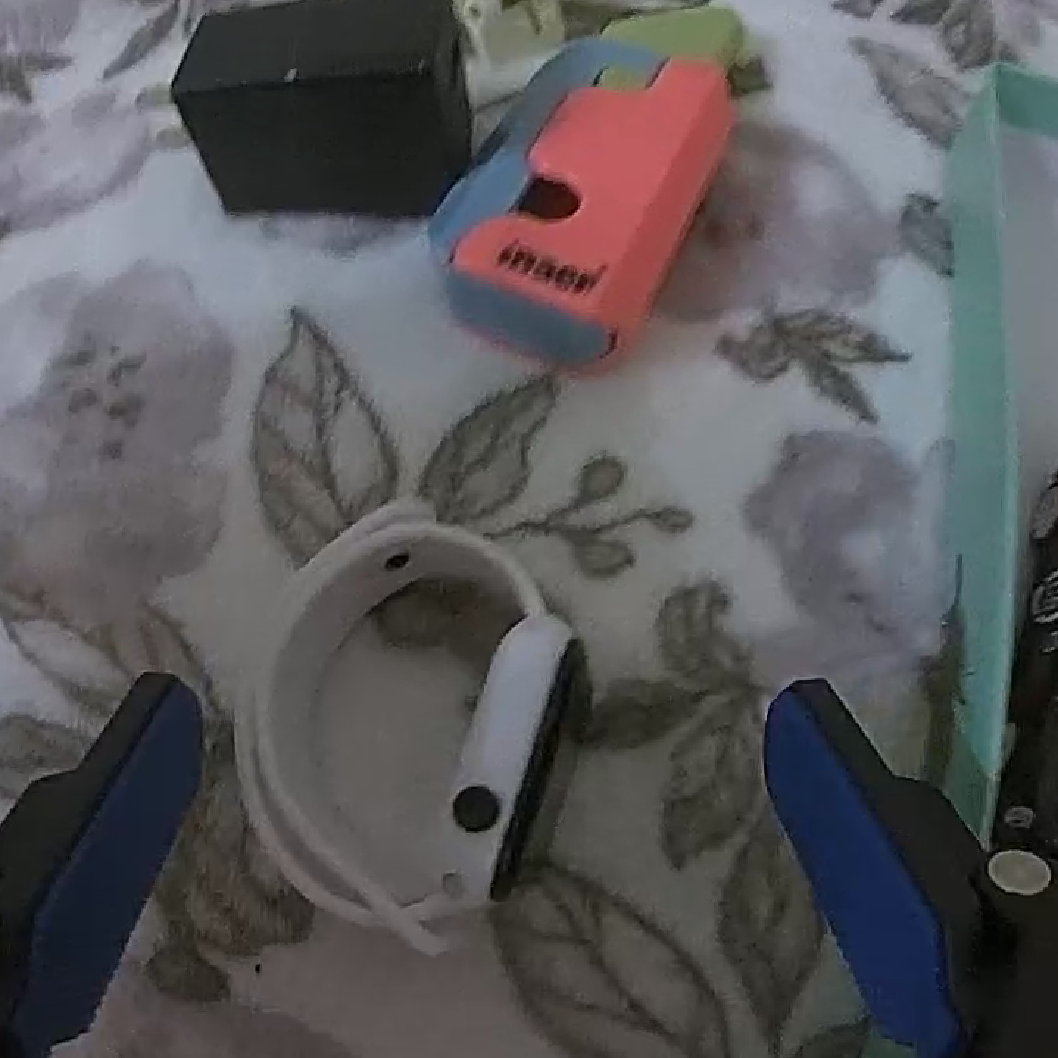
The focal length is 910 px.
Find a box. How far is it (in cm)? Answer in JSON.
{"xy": [976, 434], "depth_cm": 13.7}
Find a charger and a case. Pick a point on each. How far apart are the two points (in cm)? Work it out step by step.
Charger: at (336, 118), depth ≈ 15.5 cm
Case: at (586, 206), depth ≈ 15.4 cm
Gap across the image ≈ 4.8 cm
Depth gap = 15.5 - 15.4 = 0.1 cm
Total distance = sqrt(gap across the image^2 + depth gap^2) = sqrt(4.8^2 + 0.1^2) = 4.8 cm
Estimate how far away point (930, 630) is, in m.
0.139
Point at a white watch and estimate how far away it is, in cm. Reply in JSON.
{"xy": [424, 715], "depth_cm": 13.8}
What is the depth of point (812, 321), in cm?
16.5
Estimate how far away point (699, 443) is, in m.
0.156
